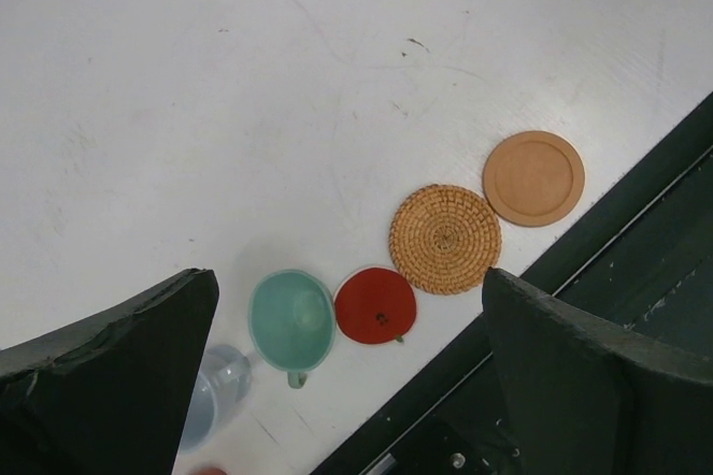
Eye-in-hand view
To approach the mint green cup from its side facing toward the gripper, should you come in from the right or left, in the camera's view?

Right

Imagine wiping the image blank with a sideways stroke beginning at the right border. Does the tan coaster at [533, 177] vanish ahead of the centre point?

Yes

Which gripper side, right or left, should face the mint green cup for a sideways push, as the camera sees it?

Left

